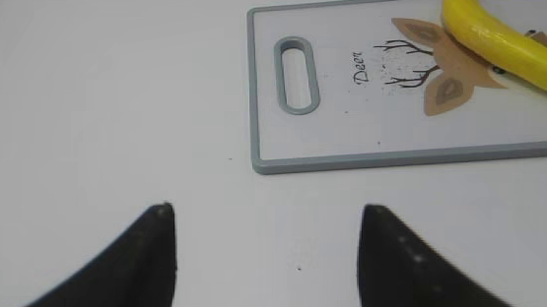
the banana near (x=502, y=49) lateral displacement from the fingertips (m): 0.219 right
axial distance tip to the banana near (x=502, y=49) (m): 0.338
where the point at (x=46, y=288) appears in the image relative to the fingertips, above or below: below
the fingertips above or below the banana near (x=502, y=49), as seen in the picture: below
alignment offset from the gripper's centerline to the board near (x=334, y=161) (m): 0.061 right, 0.111 down
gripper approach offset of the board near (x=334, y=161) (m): 0.271
